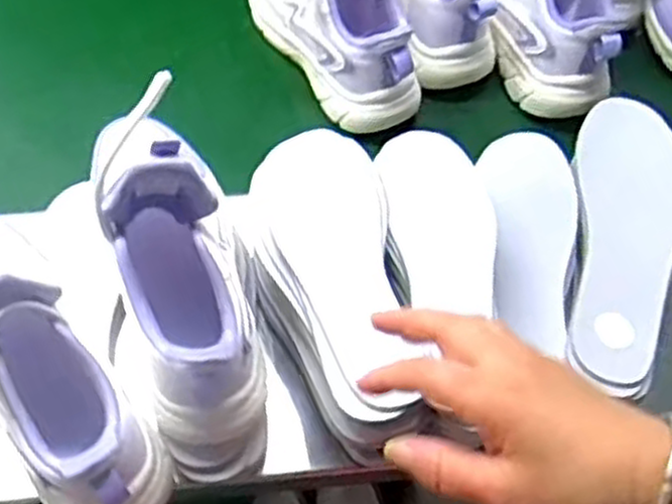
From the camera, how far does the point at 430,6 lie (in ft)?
2.36

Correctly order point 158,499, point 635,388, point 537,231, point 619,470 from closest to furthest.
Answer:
point 619,470
point 158,499
point 635,388
point 537,231

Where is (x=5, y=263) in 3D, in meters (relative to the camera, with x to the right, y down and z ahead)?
(-0.232, 0.008, 0.540)

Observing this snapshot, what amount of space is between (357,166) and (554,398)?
279 mm

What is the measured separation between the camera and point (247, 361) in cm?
48.4

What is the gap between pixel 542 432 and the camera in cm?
30.8

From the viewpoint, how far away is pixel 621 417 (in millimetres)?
322

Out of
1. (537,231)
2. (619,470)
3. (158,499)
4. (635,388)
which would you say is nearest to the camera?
(619,470)

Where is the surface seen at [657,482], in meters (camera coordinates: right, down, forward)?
(0.117, 0.085, 0.301)

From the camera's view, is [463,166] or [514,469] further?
[463,166]

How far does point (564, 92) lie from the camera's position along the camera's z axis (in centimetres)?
72.5

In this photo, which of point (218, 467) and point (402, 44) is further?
point (402, 44)

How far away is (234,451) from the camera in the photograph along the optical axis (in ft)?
1.70

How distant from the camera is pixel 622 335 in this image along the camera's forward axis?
1.894 ft

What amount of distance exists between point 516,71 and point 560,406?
500mm

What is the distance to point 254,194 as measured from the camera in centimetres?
57.9

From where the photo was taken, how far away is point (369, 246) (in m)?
0.54

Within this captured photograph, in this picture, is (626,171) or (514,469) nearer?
(514,469)

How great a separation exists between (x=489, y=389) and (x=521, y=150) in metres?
0.35

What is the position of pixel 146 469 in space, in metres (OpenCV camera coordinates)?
(-0.116, 0.133, 0.470)

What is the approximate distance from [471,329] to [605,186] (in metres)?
0.34

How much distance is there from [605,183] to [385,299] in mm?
231
